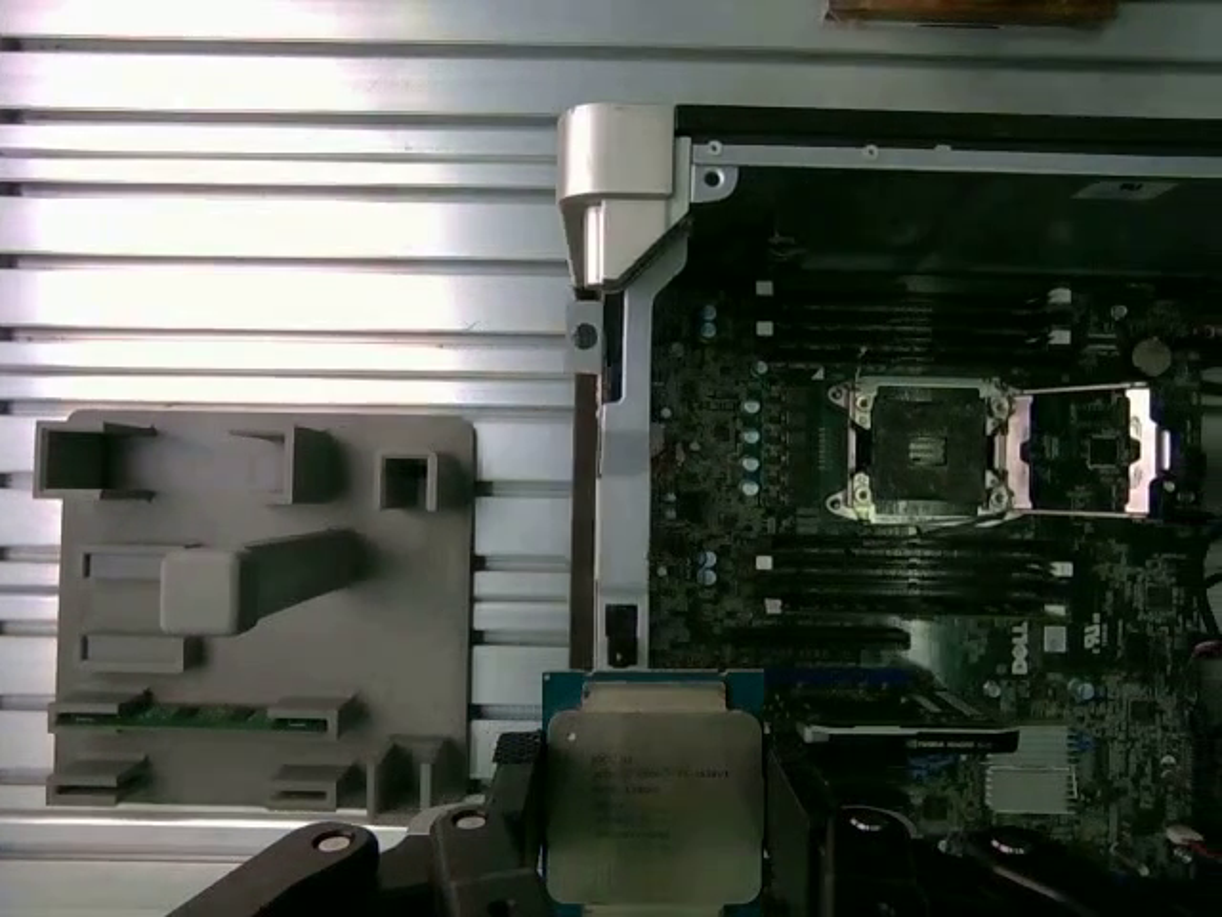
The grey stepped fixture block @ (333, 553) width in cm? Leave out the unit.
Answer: 22
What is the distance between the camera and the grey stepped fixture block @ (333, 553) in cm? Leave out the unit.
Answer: 37
